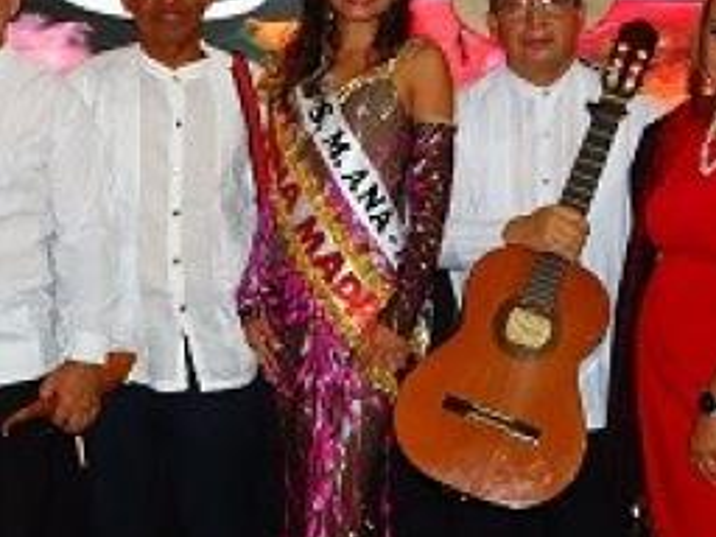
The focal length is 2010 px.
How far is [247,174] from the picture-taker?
12.9 feet

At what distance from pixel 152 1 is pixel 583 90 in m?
0.88

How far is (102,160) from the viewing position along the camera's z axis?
12.7 feet

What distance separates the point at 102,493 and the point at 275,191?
78cm

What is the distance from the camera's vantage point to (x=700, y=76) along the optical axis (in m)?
3.52

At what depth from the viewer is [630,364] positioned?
3.79m

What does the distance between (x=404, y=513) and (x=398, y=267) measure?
3.28ft

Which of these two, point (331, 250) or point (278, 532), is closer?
point (331, 250)

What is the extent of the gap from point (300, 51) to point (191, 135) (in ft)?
1.04

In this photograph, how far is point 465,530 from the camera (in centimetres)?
410

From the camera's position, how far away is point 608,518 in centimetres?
400

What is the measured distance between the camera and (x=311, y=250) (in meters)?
3.69

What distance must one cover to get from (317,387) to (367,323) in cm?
16

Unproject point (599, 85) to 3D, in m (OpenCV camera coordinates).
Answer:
(0.48, -0.37, 4.10)

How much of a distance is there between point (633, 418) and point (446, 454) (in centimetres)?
46

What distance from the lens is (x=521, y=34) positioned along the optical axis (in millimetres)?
3976

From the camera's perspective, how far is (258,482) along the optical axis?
441 cm

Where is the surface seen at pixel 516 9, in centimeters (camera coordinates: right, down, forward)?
(31, -51, 398)

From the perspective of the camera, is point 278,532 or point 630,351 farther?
point 278,532

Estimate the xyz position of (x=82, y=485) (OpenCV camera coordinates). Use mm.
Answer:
(-633, 500, 4595)
